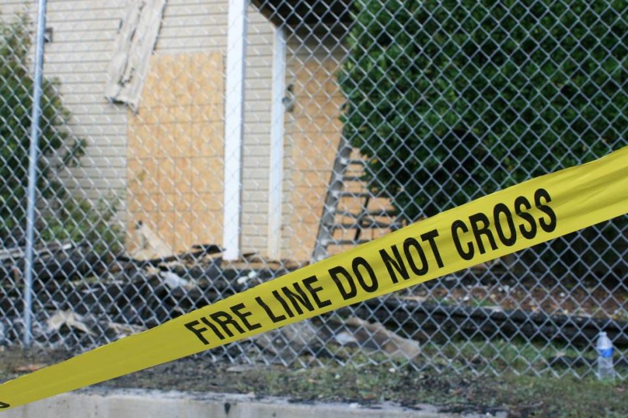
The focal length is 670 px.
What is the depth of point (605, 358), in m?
3.605
